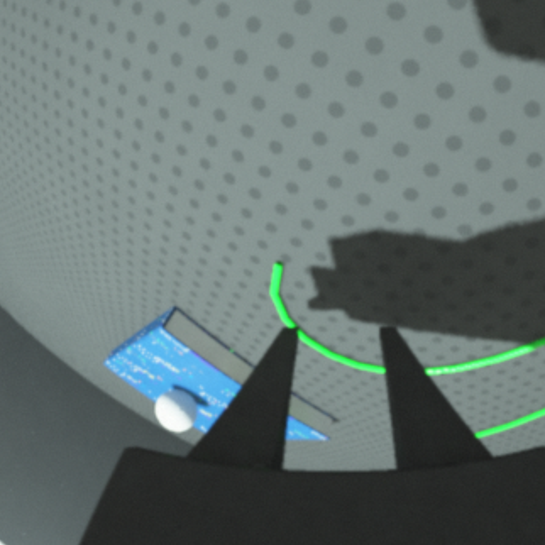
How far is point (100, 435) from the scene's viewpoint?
0.582 metres

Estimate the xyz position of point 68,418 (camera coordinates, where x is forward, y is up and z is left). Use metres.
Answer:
(0.574, -0.286, 0.402)

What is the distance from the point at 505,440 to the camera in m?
0.198

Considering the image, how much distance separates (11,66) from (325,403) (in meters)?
0.276

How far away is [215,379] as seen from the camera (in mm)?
224

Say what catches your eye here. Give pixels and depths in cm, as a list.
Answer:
- book (200, 373): 22.6 cm
- bulb (176, 410): 25.5 cm

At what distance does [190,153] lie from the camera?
120 millimetres

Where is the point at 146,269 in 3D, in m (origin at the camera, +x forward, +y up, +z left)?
(0.192, 0.000, 0.071)

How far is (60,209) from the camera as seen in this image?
192 mm

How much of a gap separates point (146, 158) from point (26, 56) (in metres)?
0.088

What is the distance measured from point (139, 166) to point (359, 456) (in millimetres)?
312

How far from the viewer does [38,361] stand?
605 millimetres

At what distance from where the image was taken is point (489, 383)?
15.1 cm

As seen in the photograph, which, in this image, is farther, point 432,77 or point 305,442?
point 305,442

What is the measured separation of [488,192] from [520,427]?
18.6 centimetres

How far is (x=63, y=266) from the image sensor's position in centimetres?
25.3
